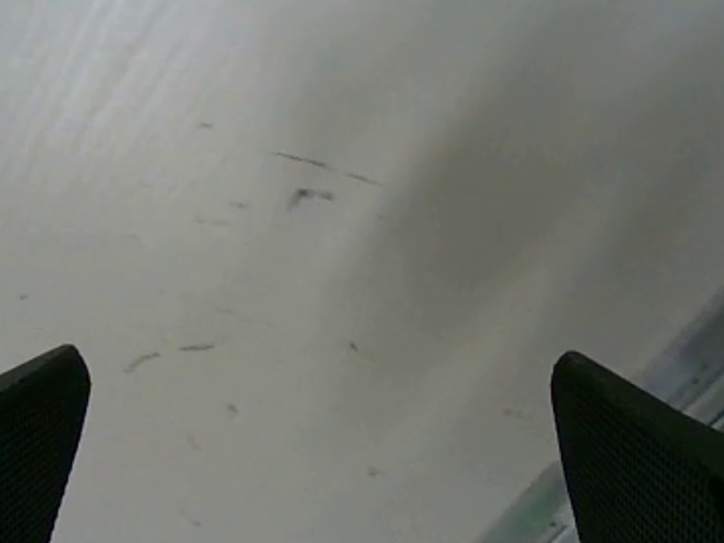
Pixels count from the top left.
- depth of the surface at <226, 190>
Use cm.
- That's 25.0 cm.
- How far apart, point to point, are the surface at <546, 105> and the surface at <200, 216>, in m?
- Roughly 0.113 m in a straight line.
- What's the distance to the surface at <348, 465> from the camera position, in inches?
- About 11.1 in.
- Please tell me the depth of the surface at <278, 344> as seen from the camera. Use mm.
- I'd estimate 267 mm.
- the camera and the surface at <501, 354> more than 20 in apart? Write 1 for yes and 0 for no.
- 0
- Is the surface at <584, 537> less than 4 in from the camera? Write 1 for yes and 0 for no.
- 0
